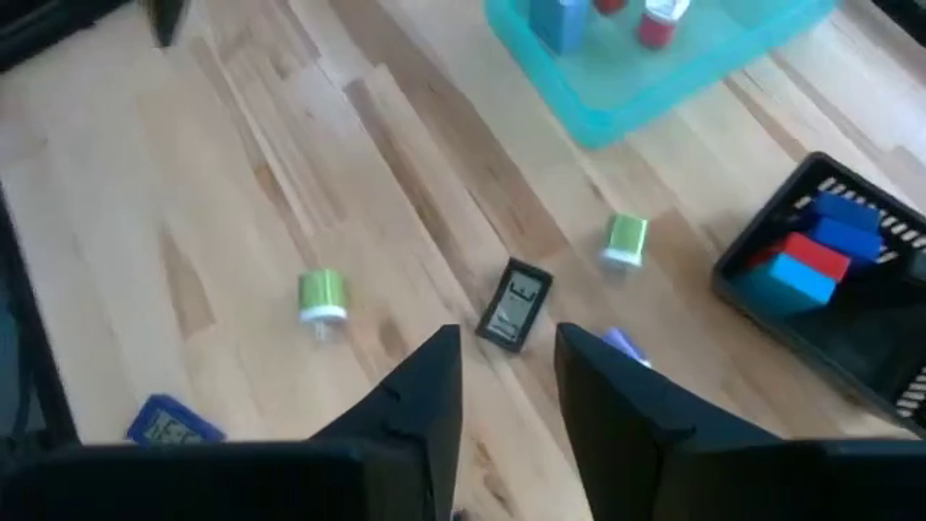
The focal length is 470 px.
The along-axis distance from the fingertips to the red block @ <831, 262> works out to 15.9 centimeters.
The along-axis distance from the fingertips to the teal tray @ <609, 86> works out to 32.0 centimeters.
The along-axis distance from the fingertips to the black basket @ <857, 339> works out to 18.1 centimeters.
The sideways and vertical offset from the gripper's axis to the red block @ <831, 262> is 19.9 centimeters right and 4.1 centimeters down.
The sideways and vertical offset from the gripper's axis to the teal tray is 10.3 centimeters right and 5.5 centimeters up.
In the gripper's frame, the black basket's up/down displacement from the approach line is 10.5 centimeters down.
